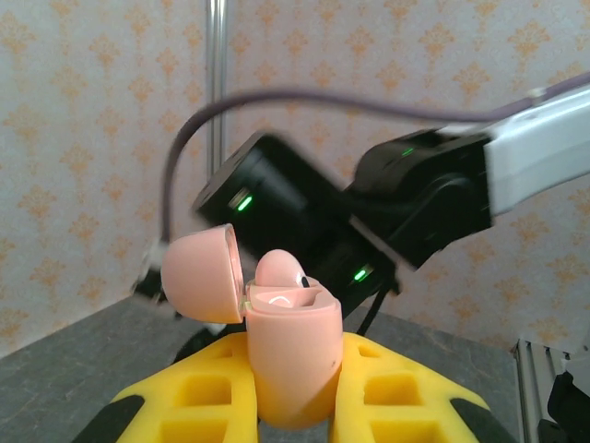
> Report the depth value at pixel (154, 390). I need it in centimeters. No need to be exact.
6 cm from the camera.
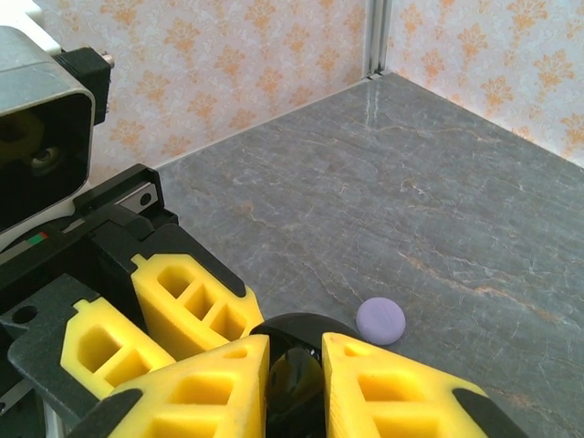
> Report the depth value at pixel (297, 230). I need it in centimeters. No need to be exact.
48 cm from the camera.
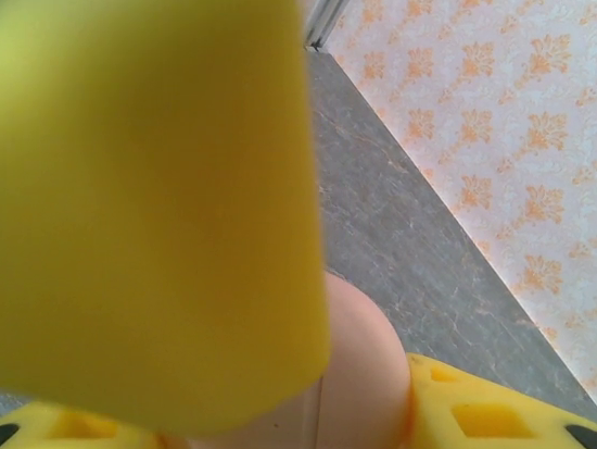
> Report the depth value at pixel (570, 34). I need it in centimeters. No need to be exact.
52 cm from the camera.
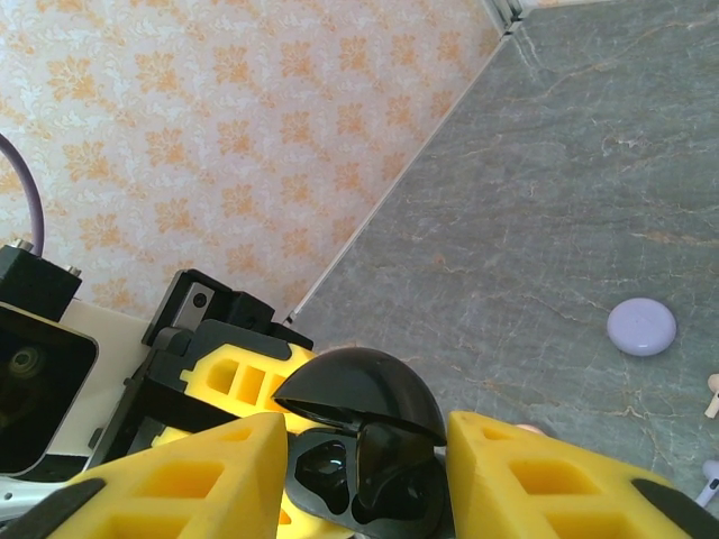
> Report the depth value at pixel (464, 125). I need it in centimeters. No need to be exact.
67 cm from the camera.
